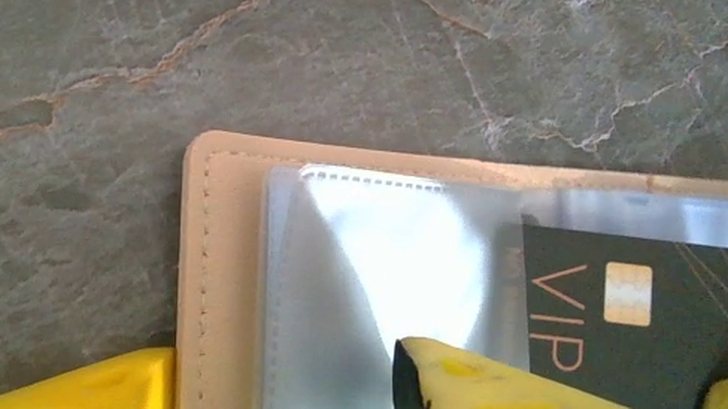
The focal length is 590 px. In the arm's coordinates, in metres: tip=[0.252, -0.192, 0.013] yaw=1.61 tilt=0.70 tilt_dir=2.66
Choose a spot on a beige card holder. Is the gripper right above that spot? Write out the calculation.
Beige card holder: at (226, 163)
Spot straight below the gripper: (294, 370)
Error right in the picture ≈ -0.011 m
Error up in the picture ≈ 0.033 m
Picture right, in the arm's axes = (cos(yaw), sin(yaw)) = (cos(1.61), sin(1.61)) = (-0.039, 0.999)
Picture up, in the arm's axes = (-sin(yaw), cos(yaw)) = (-0.999, -0.039)
Move = error right × picture right + error up × picture up = -0.011 × (-0.039, 0.999) + 0.033 × (-0.999, -0.039) = (-0.033, -0.012) m
Goal = tip + move = (0.252, -0.192) + (-0.033, -0.012) = (0.219, -0.204) m
Length of the move = √((-0.033)² + (-0.012)²) = 0.035 m
Lined up (within 0.02 m)? 0.035 ≥ 0.02, so no
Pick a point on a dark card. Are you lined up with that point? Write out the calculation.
Dark card: at (640, 323)
Spot straight below the gripper: (294, 370)
Error right in the picture ≈ 0.063 m
Error up in the picture ≈ 0.006 m
Picture right, in the arm's axes = (cos(yaw), sin(yaw)) = (cos(1.61), sin(1.61)) = (-0.039, 0.999)
Picture up, in the arm's axes = (-sin(yaw), cos(yaw)) = (-0.999, -0.039)
Move = error right × picture right + error up × picture up = 0.063 × (-0.039, 0.999) + 0.006 × (-0.999, -0.039) = (-0.008, 0.063) m
Goal = tip + move = (0.252, -0.192) + (-0.008, 0.063) = (0.244, -0.129) m
Length of the move = √((-0.008)² + 0.063²) = 0.064 m
Lined up (within 0.02 m)? 0.064 ≥ 0.02, so no
